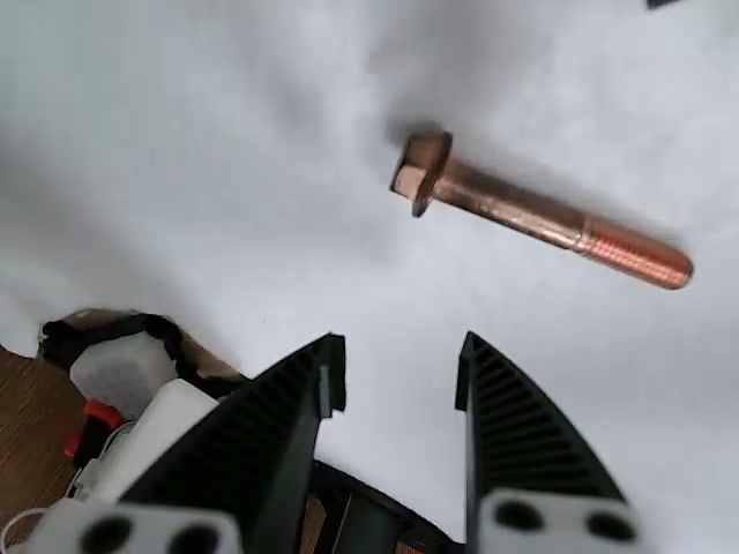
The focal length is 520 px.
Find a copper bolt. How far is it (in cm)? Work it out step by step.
Position in the image: (427, 173)
Opposite edges: (398, 165), (640, 234)
Span in pixels = √((640 − 398)² + (234 − 165)²) = 252 px
Physical span ≈ 6.3 cm
Distance = focal length × physical span ÷ span in pixels = 520 × 6.3 ÷ 252 = 13.0 cm
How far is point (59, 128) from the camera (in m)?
0.165
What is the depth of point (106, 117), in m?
0.156
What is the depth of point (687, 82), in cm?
10.7
